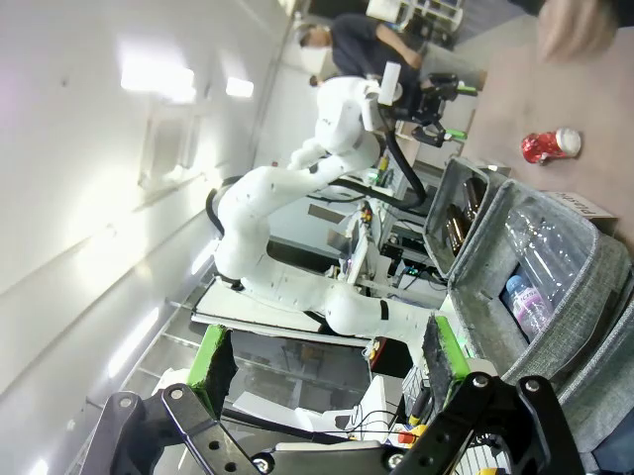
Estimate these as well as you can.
Depth of pixel <417, 355> from the viewer? (Unit: m) Reply in plain English. Maybe 1.01 meters.
How far would I have to move to get from pixel <174, 70> to pixel <202, 260> in a straight line? (Unit: m) Reply in plain English. 2.27 meters or so.
Tell me how far into the scene pixel <202, 260> sits, measured from the camera. (Unit: m) Reply in plain English. Somewhere near 4.22 meters.
